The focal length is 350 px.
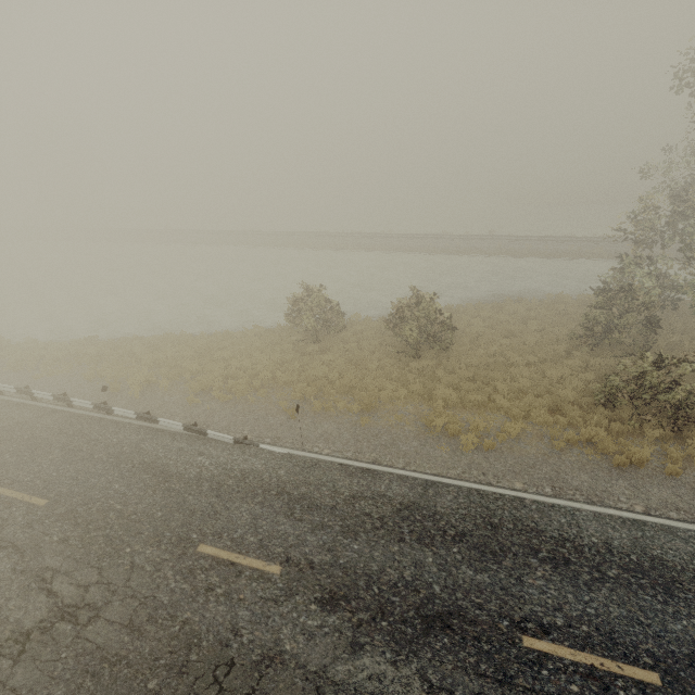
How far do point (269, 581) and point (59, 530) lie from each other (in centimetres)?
607

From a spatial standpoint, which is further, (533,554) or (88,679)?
(533,554)

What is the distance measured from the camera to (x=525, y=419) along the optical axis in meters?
12.7

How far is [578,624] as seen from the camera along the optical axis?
22.7 feet

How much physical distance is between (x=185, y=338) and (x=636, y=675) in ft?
65.5

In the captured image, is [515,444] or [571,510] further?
[515,444]

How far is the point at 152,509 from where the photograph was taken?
31.7 feet

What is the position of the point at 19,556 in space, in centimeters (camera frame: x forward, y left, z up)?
(867, 820, -522)

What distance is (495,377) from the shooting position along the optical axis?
581 inches

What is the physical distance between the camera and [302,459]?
11156 mm

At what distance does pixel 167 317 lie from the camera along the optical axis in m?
23.6

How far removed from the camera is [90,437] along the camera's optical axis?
12461 millimetres

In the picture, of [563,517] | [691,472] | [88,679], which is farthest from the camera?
[691,472]

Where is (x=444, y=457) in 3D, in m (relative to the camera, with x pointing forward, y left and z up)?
(11.21, -3.14, -3.56)

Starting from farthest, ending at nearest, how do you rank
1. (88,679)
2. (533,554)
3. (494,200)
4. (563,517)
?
(494,200) > (563,517) > (533,554) > (88,679)

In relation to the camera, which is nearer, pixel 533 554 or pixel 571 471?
pixel 533 554

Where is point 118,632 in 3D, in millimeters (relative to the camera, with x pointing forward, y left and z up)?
(7188, 4728, -5896)

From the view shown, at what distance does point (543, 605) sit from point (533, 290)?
21640 millimetres

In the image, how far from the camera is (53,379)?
16.4 metres
